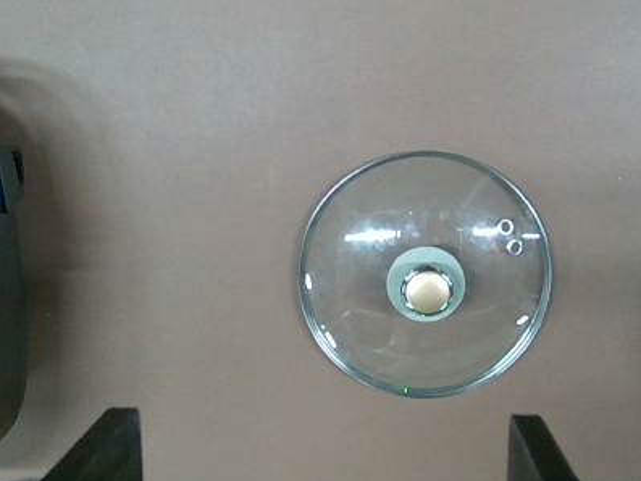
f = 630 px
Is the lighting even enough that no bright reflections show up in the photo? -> No, bright white reflections show on the shiny glass.
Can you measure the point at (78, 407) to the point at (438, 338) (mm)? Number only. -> 371
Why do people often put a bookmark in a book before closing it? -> It lets them find the page where they stopped reading.
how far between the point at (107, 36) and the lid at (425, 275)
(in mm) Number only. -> 366
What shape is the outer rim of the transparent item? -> Round
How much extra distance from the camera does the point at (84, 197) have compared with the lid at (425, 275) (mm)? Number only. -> 81
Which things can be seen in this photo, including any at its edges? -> A glass lid, two dark gripper fingers, a dark object at the left edge
